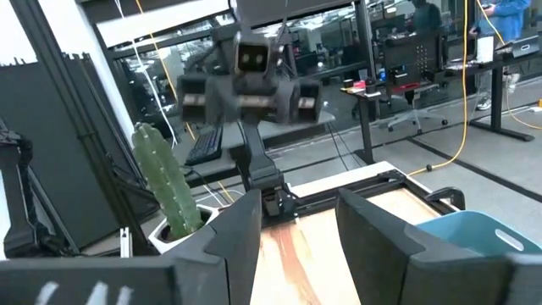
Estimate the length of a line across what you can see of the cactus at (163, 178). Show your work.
Actual span ≈ 6.5 cm
Endpoints: (148, 186), (180, 171)
Span in pixels = √((180 − 148)² + (186 − 171)²) = 35 px
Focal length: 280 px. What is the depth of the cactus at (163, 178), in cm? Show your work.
Depth = focal length × actual span ÷ span in pixels = 280 × 6.5 ÷ 35 = 52.0 cm
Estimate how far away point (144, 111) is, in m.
3.508
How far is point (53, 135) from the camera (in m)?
2.494
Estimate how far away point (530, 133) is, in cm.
266.4
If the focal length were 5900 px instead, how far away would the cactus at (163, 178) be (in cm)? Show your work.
Depth = focal length × actual span ÷ span in pixels = 5900 × 6.5 ÷ 35 = 1095.7 cm
